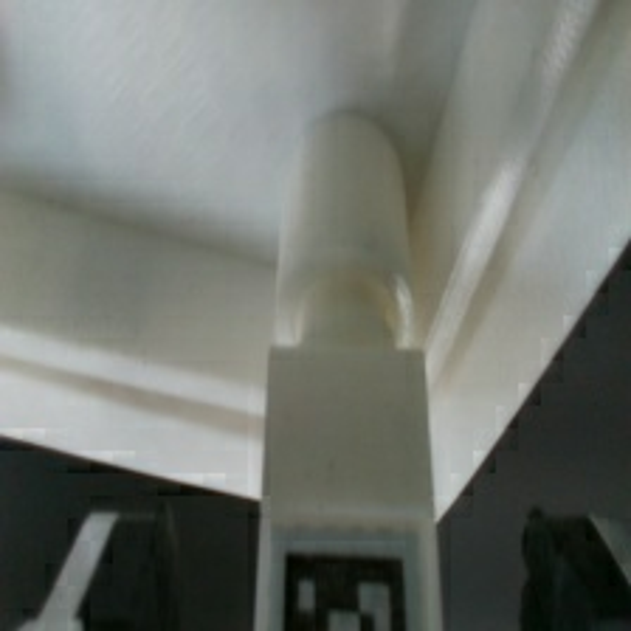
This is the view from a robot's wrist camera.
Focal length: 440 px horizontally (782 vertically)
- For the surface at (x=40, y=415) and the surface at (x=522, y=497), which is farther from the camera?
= surface at (x=522, y=497)
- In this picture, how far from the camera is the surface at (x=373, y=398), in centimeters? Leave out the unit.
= 8.7
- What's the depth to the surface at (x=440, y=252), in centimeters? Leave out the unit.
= 11.0
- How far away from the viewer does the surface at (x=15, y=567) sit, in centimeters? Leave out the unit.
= 25.4
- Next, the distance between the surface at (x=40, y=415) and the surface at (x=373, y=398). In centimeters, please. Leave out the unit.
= 10.1
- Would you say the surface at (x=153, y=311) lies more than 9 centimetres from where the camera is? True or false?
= true
